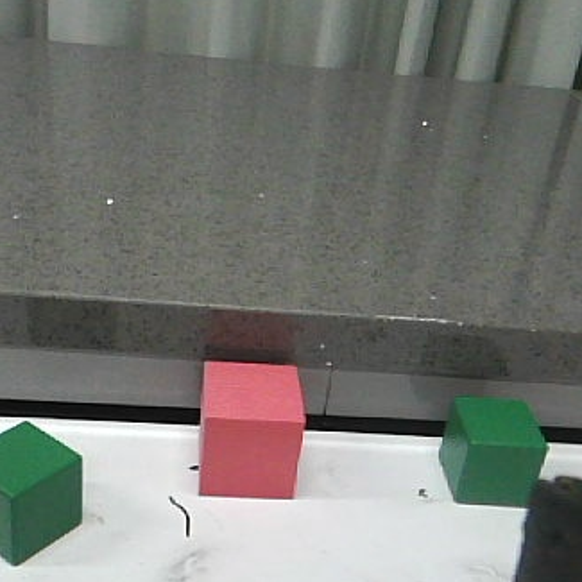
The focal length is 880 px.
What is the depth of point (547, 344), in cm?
57.1
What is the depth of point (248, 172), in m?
0.755
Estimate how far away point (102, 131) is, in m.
0.807
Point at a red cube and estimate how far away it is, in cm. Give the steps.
Position in the image: (251, 428)
Opposite edges: (250, 497), (253, 364)
Apparent size = sqrt((253 - 250)^2 + (497 - 364)^2) = 133 px
Physical size: about 8.1 cm
Depth = focal length * physical size / apparent size = 880 * 8.1 / 133 = 53.6 cm
